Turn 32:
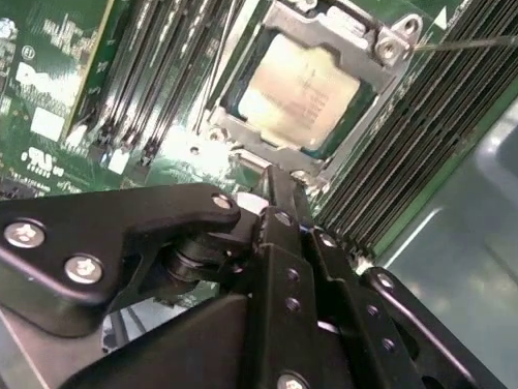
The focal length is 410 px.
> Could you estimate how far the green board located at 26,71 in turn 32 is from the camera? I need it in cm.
18.0 cm or so.
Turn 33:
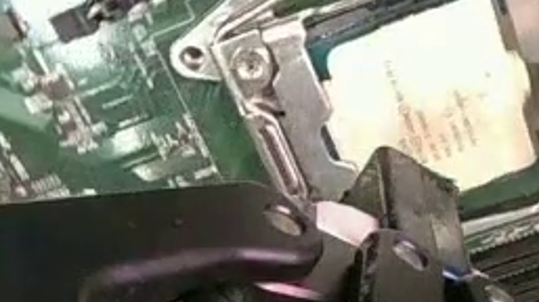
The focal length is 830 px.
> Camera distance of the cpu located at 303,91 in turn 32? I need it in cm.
I'd estimate 17.9 cm.
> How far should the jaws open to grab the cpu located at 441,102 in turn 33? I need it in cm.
Just about 4.6 cm.
